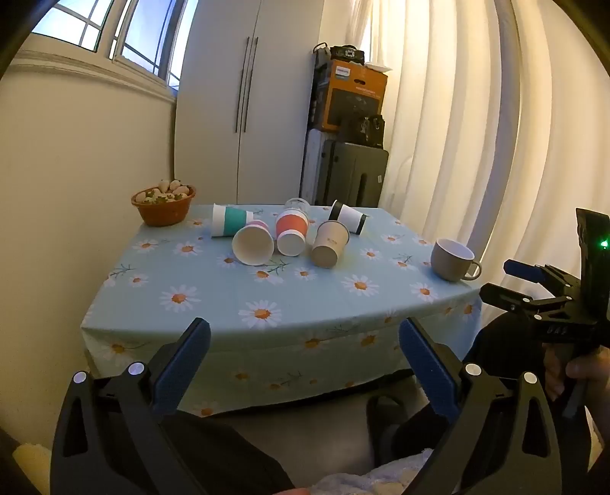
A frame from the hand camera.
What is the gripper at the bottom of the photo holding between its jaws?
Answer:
It isn't holding anything; its jaws are open and empty.
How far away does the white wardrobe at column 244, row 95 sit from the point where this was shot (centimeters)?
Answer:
~137.5 cm
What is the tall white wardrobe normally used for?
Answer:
Storing clothes
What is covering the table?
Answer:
A light blue tablecloth with a daisy pattern is on the table.
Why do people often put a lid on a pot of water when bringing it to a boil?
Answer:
The lid keeps heat in, so the water boils faster.
